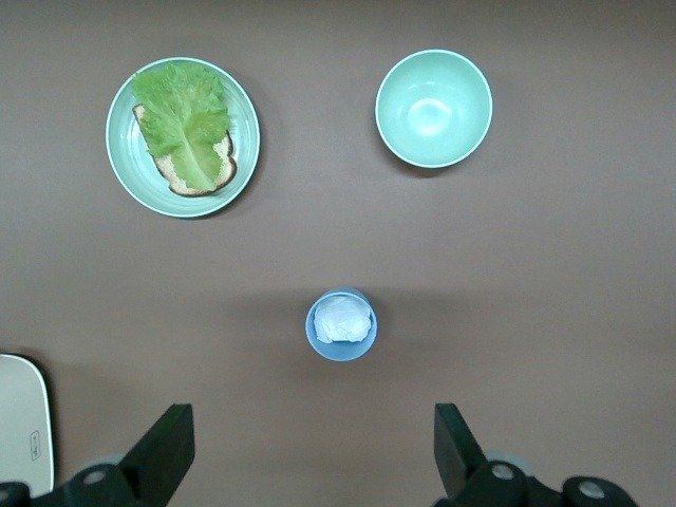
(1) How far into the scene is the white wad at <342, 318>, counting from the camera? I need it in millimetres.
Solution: 496 millimetres
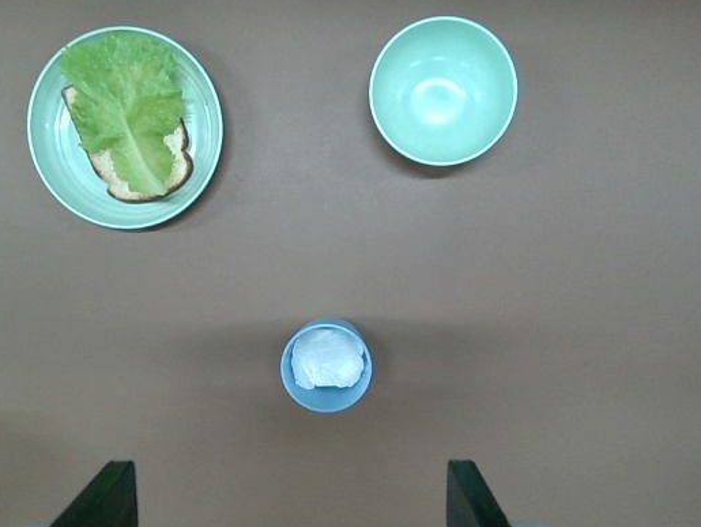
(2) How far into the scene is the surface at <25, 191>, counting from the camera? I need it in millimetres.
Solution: 545 millimetres
